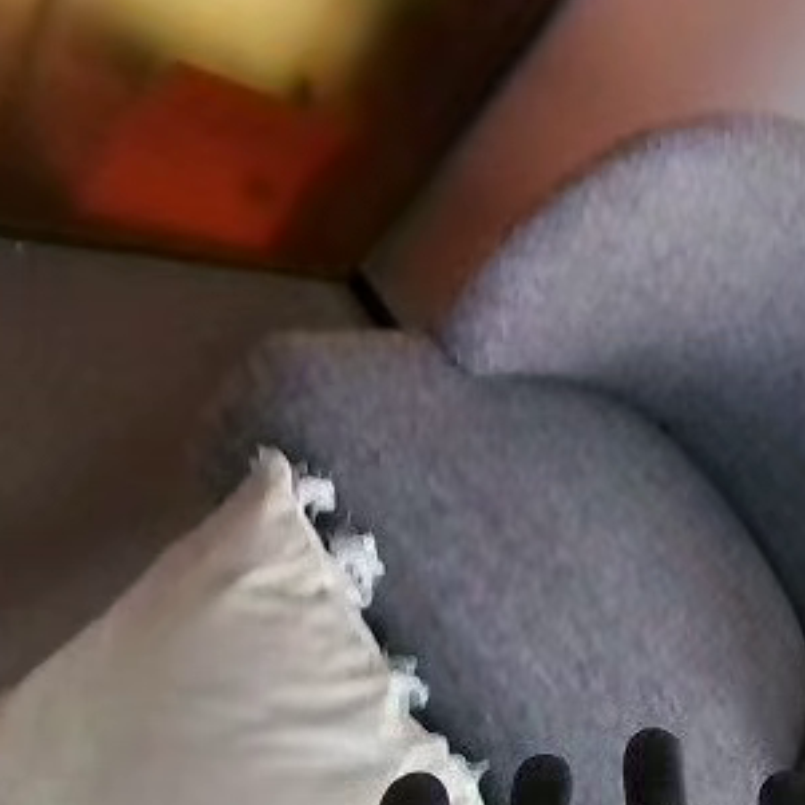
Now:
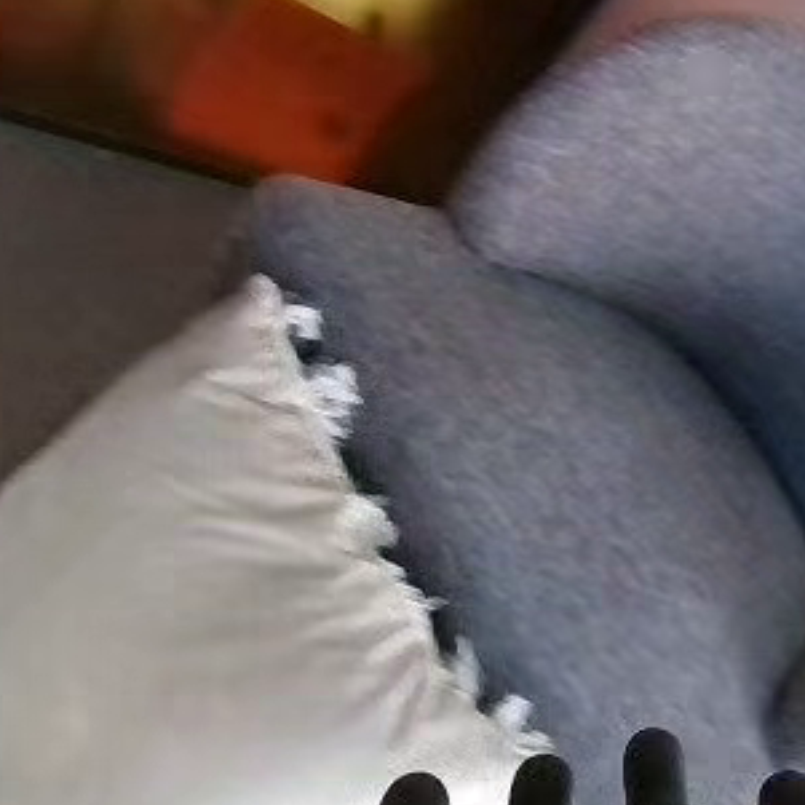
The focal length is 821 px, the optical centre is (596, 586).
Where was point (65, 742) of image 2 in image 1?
out of view
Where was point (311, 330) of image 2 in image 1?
[329, 502]
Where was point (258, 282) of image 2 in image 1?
[274, 462]
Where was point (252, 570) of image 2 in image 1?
[313, 786]
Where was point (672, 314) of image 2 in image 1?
[645, 390]
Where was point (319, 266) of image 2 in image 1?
[331, 435]
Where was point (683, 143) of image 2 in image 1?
[661, 243]
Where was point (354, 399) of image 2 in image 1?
[379, 570]
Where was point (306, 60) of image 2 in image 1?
[231, 129]
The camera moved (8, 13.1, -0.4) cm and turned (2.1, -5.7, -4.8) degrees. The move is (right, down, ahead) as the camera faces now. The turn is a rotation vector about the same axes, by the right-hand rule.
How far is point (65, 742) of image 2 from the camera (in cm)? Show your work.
Same point in image 1: out of view, so can't triangulate
Depth by eye ≈ 50.0 cm
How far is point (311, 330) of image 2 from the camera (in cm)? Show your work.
Same point in image 1: (329, 502)
Lens distortion: small
Without the rotation = (329, 502) rotated by (-2.1, 5.7, 4.8) degrees = (424, 516)
Shift in y = 516 - 330 = 186 px
Pixels from centre = 516 - 586 = -70 px
Depth = (focal length * move down - pixels from centre * move ahead) / shift = (821 * 13.1 - (-70) * (-0.4)) / 186 = (10755.1 - 28) / 186 = 10727.1 / 186 = 57.7 cm
